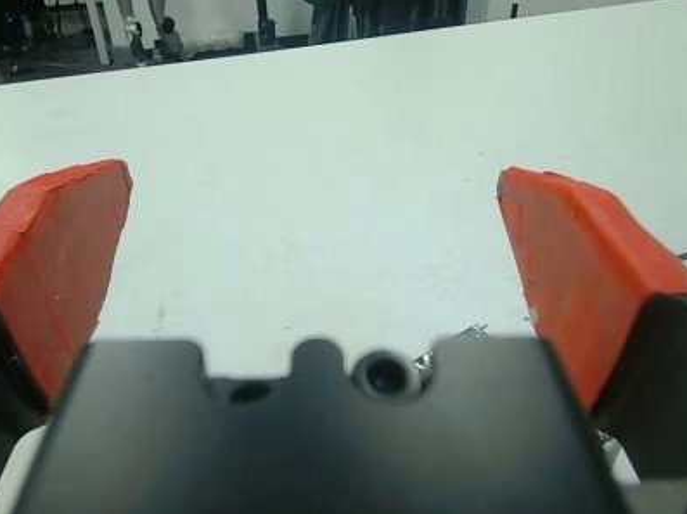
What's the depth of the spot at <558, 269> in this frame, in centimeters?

10.0 cm

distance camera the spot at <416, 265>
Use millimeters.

260 mm

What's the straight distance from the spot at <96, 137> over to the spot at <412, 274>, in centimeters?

25.5 cm

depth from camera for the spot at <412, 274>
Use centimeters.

25.4 cm

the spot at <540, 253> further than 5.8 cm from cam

yes

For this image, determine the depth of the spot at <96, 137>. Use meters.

0.362 m

